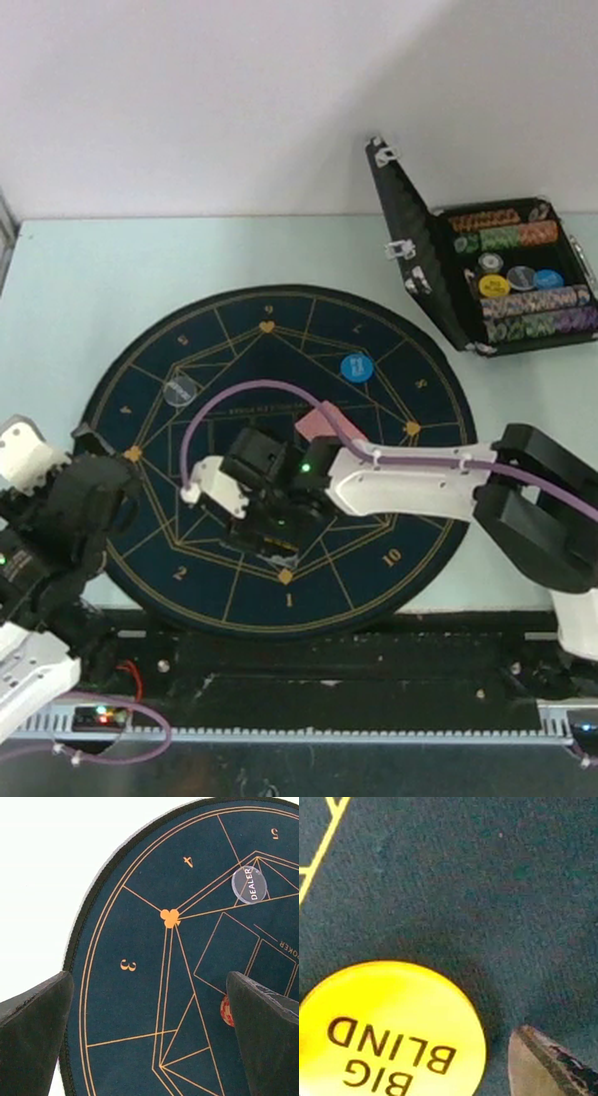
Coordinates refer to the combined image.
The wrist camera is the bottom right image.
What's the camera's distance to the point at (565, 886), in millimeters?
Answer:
137 mm
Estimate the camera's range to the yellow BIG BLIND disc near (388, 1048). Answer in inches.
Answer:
5.7 in
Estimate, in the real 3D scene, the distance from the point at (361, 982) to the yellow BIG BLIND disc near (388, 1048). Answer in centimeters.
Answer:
1.9 cm
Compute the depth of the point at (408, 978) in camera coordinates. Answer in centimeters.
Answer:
13.8 cm
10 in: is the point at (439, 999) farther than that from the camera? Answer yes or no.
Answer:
no
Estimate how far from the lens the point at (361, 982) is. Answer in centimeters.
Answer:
13.7 cm
